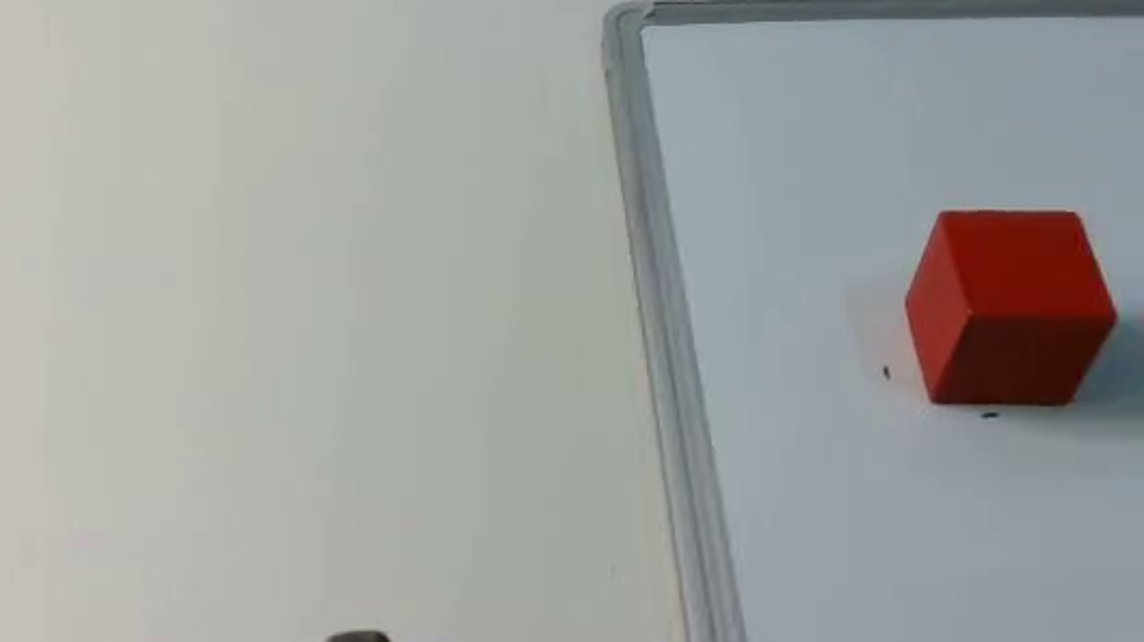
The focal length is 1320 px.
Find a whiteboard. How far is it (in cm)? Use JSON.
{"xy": [939, 560], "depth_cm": 44.4}
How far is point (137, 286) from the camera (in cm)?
53.0
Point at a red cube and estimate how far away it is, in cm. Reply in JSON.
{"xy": [1011, 312], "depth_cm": 44.2}
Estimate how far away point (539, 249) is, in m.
0.546
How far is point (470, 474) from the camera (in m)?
0.470
